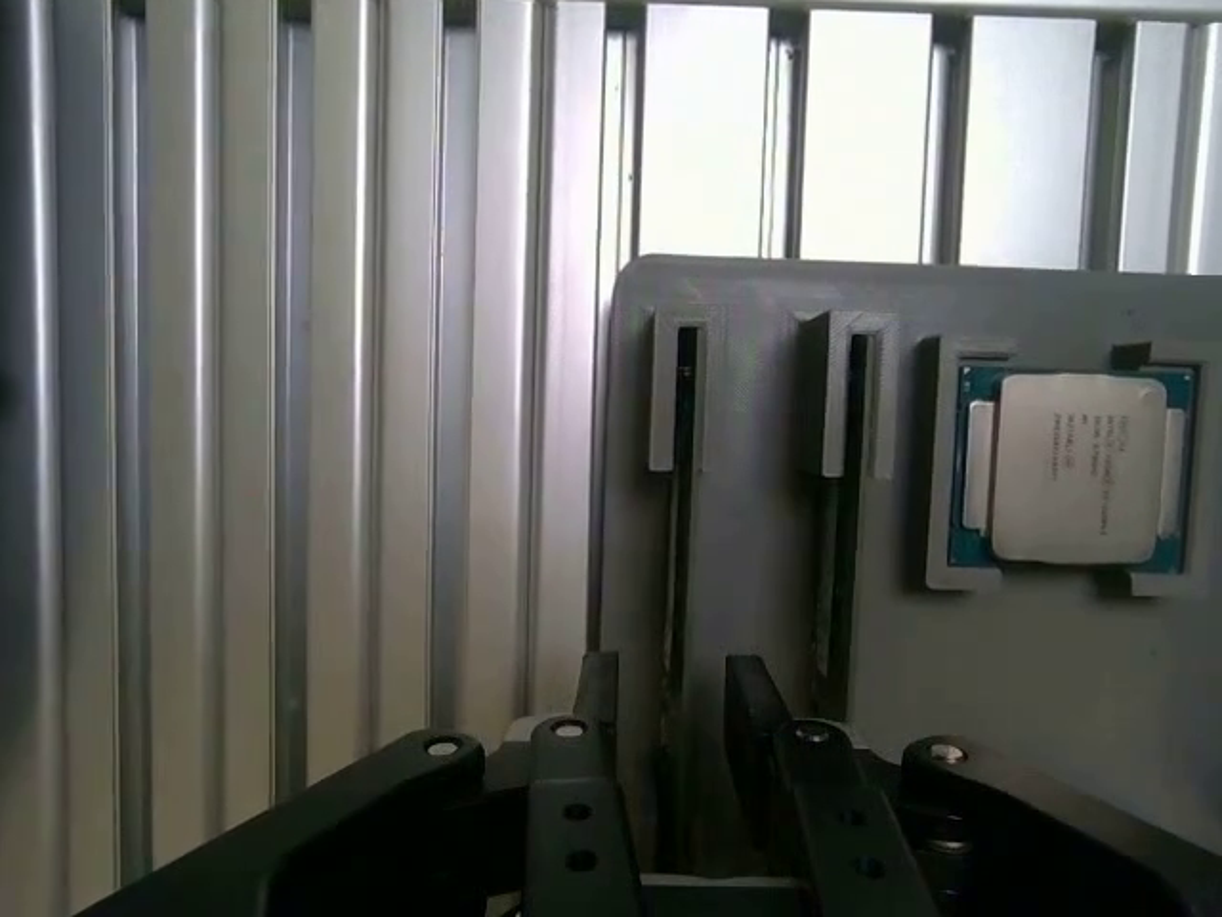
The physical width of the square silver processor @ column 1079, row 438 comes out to 3.8cm.
